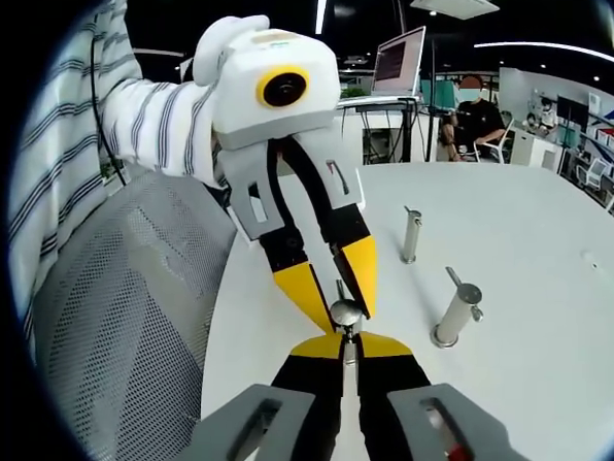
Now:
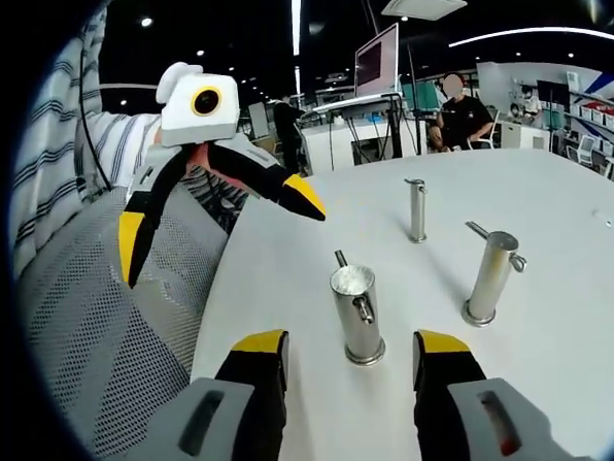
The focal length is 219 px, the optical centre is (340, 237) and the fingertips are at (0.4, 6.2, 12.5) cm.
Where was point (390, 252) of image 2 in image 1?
[381, 268]
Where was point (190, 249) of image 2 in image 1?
[193, 229]
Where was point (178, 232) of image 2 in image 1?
[180, 209]
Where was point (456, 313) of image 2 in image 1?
[426, 332]
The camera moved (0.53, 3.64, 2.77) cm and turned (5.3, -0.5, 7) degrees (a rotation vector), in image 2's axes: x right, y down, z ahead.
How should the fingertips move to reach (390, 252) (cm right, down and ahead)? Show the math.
Match in image 1: (381, 268)
Lens distortion: small
Corrected for the turn = (381, 268) rotated by (-5.3, 0.5, -7) degrees = (388, 284)
Disparity in y = 284 - 252 = 32 px
Pixels from centre = 284 - 237 = 47 px
Depth = (focal length · move down - pixels from centre · move ahead) / disparity = (219 · 3.64 - 47 · 2.77) / 32 = (797.16 - 130.19) / 32 = 666.97 / 32 = 20.8 cm
Right of the camera ≈ 4.9 cm
Down from the camera ≈ 1.5 cm
From the fingertips = (right, down, depth) - fingertips = (4.9, 1.5, 20.8) - (0.4, 6.2, 12.5) = (4.5, -4.7, 8.3) cm
Between the fingers? no
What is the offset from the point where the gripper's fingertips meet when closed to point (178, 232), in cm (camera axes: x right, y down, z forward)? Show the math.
Match in image 1: (180, 209)
Lens distortion: too large to triangulate
Depth by eye ≈ 22.5 cm
Right of the camera ≈ -20.7 cm
Down from the camera ≈ -0.6 cm
From the fingertips = (right, down, depth) - fingertips = (-20.7, -0.6, 22.5) - (0.4, 6.2, 12.5) = (-21.1, -6.8, 10.0) cm
Between the fingers? no
